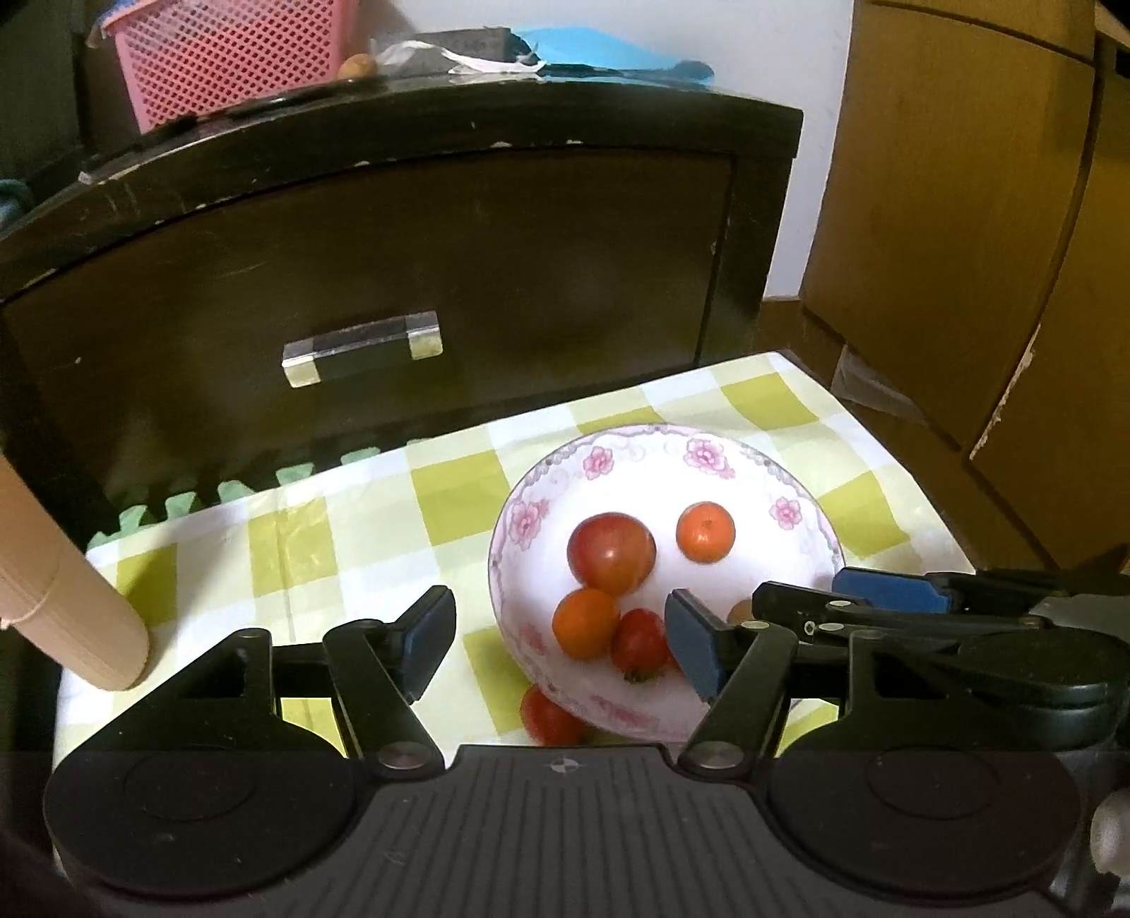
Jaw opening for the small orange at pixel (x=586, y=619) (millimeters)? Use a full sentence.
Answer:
Edge to edge, the small orange at pixel (x=586, y=619) spans 28 mm.
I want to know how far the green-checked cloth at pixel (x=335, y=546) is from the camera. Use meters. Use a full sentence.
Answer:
In camera coordinates, the green-checked cloth at pixel (x=335, y=546) has a depth of 0.288 m.
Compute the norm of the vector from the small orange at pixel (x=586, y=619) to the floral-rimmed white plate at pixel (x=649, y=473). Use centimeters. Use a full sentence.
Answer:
The straight-line distance between the small orange at pixel (x=586, y=619) and the floral-rimmed white plate at pixel (x=649, y=473) is 11.3 cm.
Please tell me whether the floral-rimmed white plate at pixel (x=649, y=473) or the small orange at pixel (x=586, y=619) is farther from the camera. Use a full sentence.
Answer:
As for the floral-rimmed white plate at pixel (x=649, y=473) and the small orange at pixel (x=586, y=619), the farther away is the floral-rimmed white plate.
